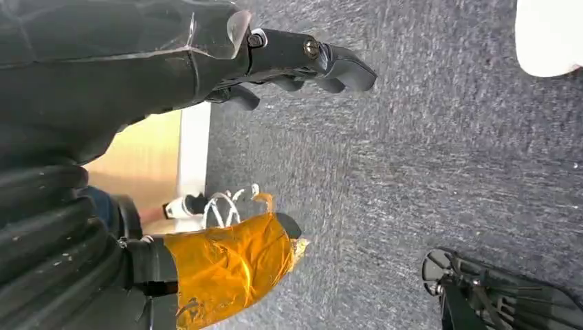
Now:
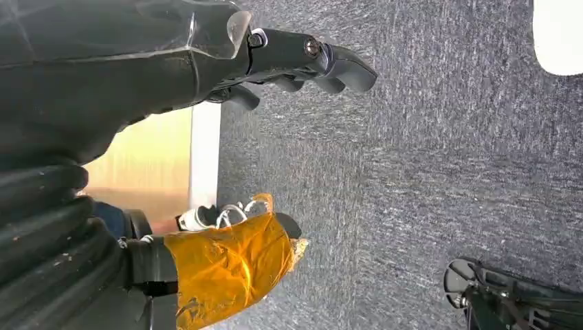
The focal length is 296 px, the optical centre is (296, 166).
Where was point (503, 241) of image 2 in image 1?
[478, 233]
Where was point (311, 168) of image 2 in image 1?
[299, 158]
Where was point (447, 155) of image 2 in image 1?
[430, 149]
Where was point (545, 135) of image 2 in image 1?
[521, 133]
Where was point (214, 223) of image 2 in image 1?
[202, 212]
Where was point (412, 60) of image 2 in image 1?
[401, 55]
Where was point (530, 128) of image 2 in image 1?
[508, 126]
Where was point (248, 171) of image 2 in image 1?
[237, 160]
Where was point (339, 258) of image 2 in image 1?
[324, 247]
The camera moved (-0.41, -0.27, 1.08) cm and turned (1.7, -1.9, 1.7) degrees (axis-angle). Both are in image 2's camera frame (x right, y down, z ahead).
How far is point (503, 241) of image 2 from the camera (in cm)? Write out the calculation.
In image 1: (478, 233)
Lens distortion: small
Without the rotation = (478, 233) rotated by (-1.7, 1.9, -1.7) degrees = (495, 238)
Disparity in x = 495 - 503 = -8 px, too small to triangulate
Depth by eye ≈ 43.8 cm
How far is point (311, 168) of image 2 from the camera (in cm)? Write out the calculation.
In image 1: (299, 158)
Lens distortion: small
Without the rotation = (299, 158) rotated by (-1.7, 1.9, -1.7) degrees = (309, 167)
Disparity in x = 309 - 311 = -2 px, too small to triangulate
Depth by eye ≈ 75.5 cm
